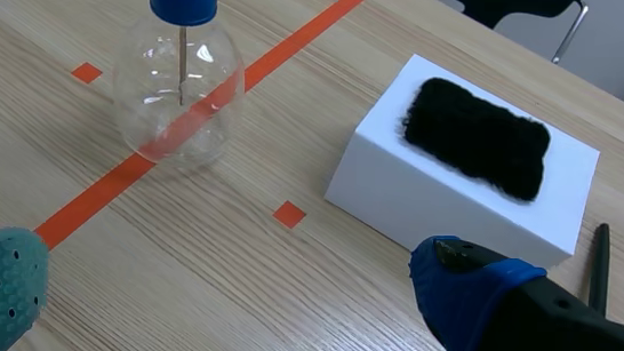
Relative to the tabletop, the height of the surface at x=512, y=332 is 210 millimetres.
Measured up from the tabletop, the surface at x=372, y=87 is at 0 millimetres.
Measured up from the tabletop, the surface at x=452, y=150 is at 83 millimetres.
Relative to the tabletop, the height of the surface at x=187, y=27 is 109 millimetres.
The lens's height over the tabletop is 281 millimetres.
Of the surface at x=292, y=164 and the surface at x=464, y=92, the surface at x=464, y=92 is higher.
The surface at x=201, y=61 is 90 millimetres above the tabletop.
